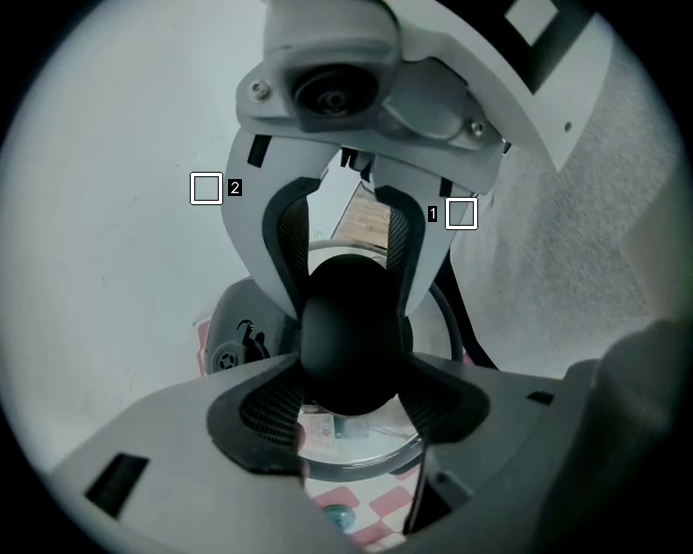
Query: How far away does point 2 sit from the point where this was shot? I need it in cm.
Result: ~27.1 centimetres
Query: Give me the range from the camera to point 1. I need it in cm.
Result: ~6.2 centimetres
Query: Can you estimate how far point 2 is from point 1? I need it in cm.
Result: ~45.2 centimetres
